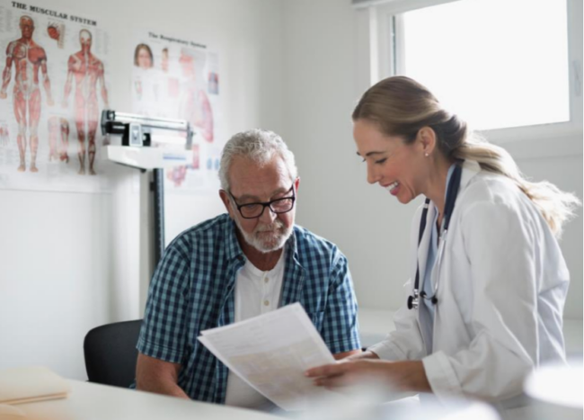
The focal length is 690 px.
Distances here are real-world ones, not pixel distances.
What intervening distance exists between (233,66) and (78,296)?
146cm

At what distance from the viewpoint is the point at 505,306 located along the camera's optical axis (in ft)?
4.27

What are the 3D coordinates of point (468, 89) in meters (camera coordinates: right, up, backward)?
(0.86, 0.59, -3.39)

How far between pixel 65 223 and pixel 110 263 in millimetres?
281

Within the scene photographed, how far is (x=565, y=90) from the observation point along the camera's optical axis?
3.05 metres

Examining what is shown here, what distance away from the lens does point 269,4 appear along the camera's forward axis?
3852mm

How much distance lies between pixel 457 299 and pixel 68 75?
2.01 m

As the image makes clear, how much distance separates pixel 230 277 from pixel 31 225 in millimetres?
1213

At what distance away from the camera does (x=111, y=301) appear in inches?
118

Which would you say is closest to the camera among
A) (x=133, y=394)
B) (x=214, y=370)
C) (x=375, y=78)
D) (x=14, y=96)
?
(x=133, y=394)

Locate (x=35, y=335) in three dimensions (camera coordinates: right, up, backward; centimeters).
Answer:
(-101, -49, -272)

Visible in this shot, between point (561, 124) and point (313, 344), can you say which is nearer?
point (313, 344)

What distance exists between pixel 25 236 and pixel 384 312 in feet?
5.60

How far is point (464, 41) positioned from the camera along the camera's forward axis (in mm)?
3393

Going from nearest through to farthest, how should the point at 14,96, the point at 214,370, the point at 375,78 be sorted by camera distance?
the point at 214,370, the point at 14,96, the point at 375,78

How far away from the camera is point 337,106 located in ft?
12.1

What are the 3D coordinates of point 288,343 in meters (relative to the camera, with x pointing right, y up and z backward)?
(-0.01, -0.25, -1.32)

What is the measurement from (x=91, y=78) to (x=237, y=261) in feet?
4.75

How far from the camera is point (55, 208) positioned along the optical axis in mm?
2797

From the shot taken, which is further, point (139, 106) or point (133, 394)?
point (139, 106)

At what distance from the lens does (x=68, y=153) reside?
9.32 ft

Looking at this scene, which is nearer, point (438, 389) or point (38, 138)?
point (438, 389)

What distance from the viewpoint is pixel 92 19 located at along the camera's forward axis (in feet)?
9.67
